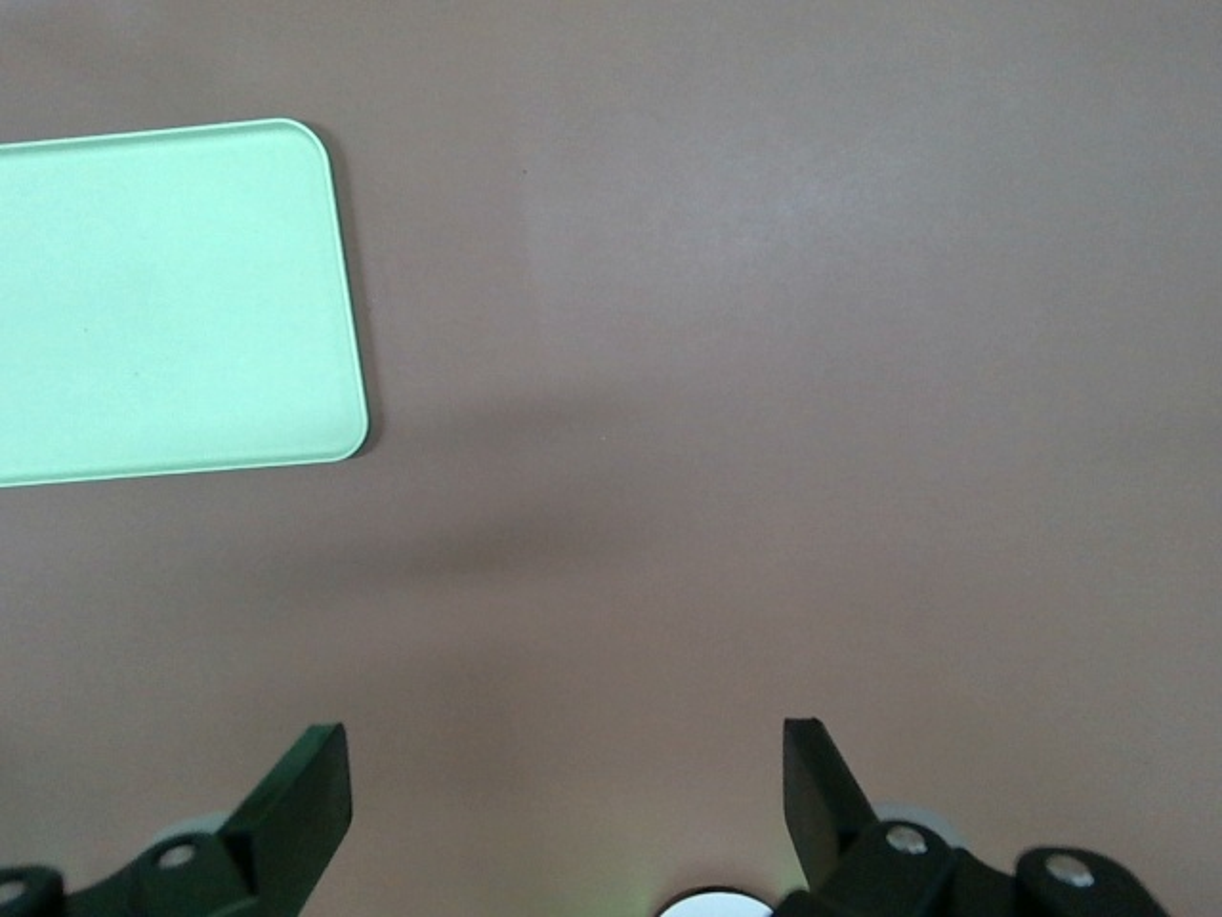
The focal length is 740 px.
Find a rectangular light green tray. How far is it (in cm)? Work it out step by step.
Pixel: (180, 339)
Edge pixels: (159, 130), (185, 471)
Size in the image = sqrt((185 - 159)^2 + (471 - 130)^2) = 342 px
Physical size ≈ 26.9 cm
Depth = focal length * physical size / size in the image = 740 * 26.9 / 342 = 58.2 cm
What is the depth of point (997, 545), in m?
0.612
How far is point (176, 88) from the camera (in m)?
0.556
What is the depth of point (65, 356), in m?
0.601
